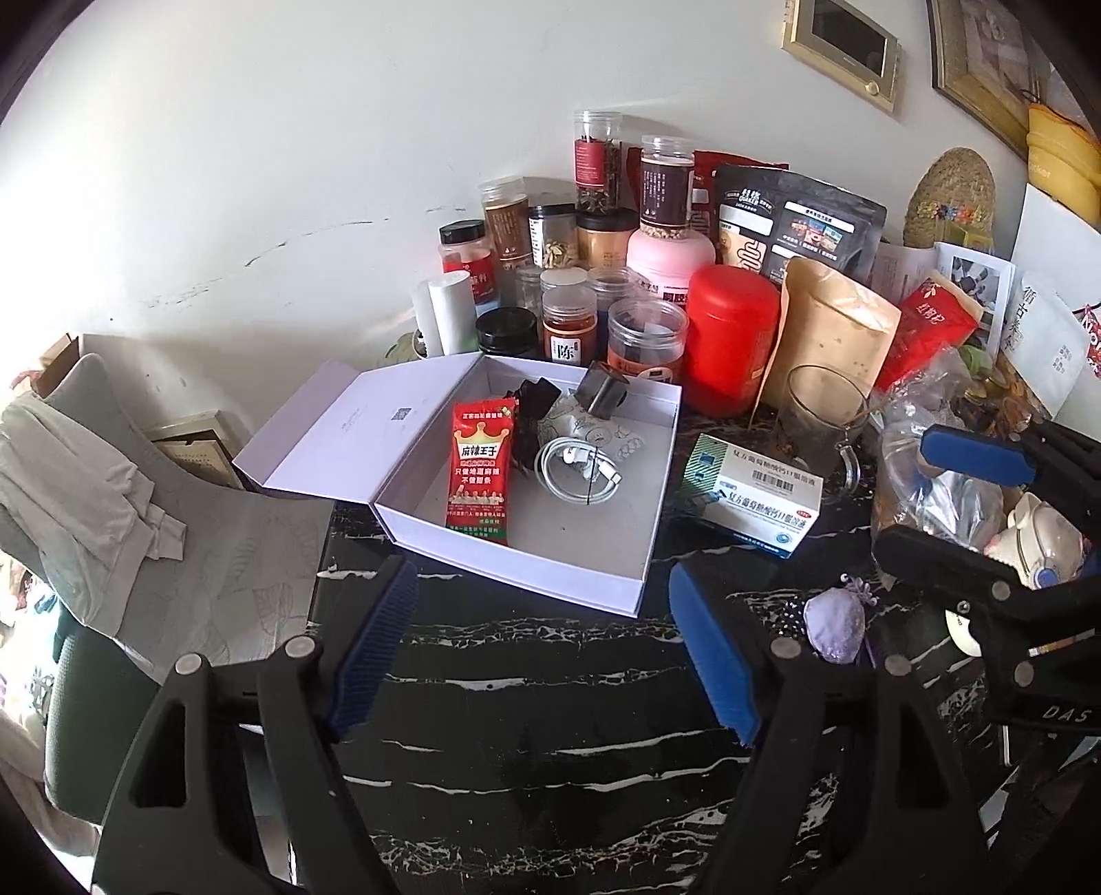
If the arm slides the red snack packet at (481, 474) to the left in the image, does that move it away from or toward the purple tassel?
away from
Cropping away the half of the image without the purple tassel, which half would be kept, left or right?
right
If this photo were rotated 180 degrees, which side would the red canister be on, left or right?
left
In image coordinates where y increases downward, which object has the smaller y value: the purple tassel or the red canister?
the red canister
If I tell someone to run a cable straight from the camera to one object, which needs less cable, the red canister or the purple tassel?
the purple tassel
